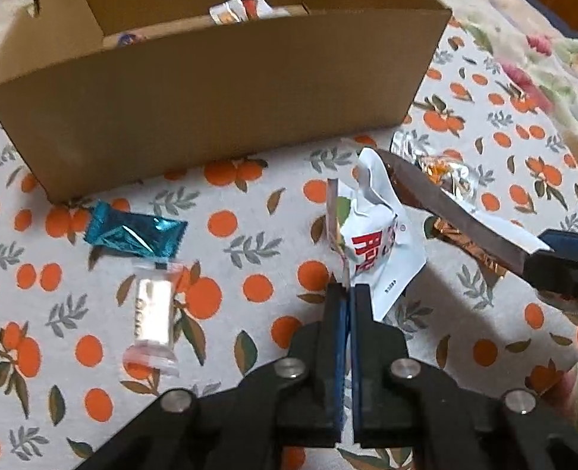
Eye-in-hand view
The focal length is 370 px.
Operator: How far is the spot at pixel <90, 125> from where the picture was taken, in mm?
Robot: 196 millimetres
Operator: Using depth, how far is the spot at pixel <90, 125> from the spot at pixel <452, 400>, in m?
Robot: 0.228 metres
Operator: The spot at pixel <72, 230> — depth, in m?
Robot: 0.241 metres
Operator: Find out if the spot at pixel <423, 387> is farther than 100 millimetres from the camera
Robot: no
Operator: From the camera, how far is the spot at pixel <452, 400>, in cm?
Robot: 6.6 centimetres
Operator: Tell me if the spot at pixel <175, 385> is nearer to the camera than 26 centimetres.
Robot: yes
